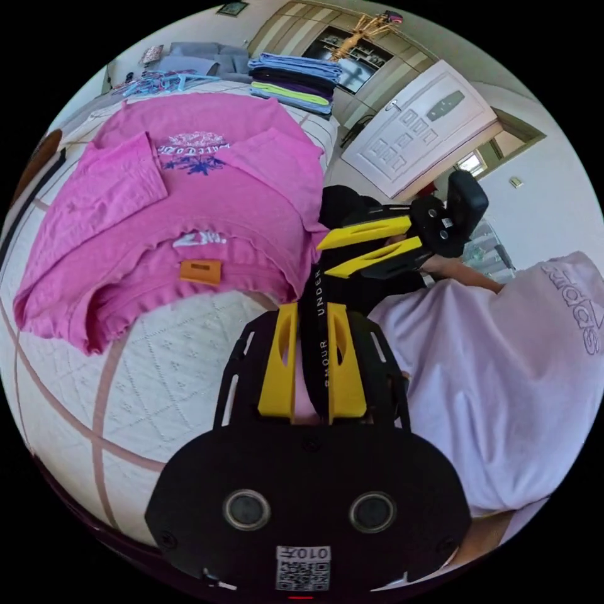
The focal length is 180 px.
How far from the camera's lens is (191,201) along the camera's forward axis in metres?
0.167

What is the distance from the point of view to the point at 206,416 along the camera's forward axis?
0.129 meters

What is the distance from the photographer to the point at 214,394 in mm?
141

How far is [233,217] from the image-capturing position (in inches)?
7.62

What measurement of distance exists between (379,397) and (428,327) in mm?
231

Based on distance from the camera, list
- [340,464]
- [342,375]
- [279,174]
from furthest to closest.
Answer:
[279,174] > [342,375] > [340,464]

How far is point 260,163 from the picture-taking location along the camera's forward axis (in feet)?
0.797

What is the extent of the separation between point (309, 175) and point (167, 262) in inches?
12.45

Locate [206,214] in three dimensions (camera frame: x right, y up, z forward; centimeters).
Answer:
(-11.7, 11.2, 17.5)

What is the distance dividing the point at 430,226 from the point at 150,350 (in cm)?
29.2

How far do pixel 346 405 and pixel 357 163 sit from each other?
281.7cm

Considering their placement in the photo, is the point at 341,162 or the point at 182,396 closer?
the point at 182,396

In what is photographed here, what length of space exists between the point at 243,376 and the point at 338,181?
7.132 ft

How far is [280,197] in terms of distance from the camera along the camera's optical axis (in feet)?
0.810

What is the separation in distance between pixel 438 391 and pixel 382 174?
2.769m

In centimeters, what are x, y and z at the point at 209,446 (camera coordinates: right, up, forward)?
(-3.2, -4.6, 4.3)

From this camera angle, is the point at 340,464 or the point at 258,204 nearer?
the point at 340,464

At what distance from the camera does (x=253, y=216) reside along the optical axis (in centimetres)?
21.1

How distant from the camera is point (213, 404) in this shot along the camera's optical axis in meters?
0.137

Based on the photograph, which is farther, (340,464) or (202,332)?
(202,332)

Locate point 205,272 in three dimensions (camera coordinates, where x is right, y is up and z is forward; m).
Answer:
(-0.099, 0.036, 0.158)

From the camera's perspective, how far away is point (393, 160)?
5.435 feet

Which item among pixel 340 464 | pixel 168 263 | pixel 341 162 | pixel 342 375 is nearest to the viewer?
pixel 340 464
